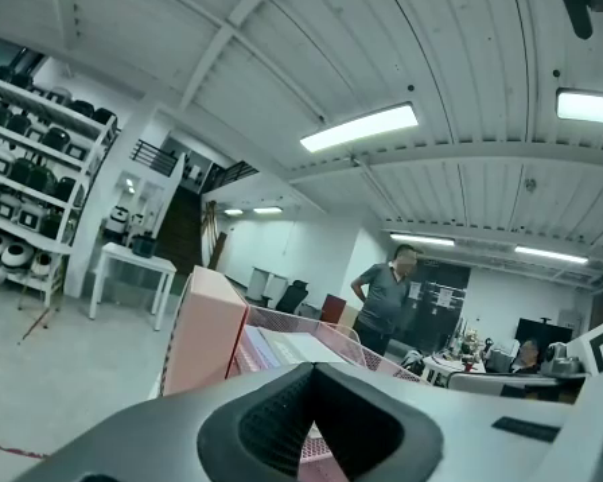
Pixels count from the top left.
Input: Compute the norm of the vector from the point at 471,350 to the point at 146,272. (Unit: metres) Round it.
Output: 5.5
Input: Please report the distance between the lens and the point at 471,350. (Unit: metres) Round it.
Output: 2.0
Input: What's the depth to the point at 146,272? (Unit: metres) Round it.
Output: 3.3
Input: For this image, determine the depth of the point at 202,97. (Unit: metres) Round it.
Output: 2.3
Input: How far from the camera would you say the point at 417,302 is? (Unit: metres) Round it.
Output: 4.4
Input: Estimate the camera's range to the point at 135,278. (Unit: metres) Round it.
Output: 3.1
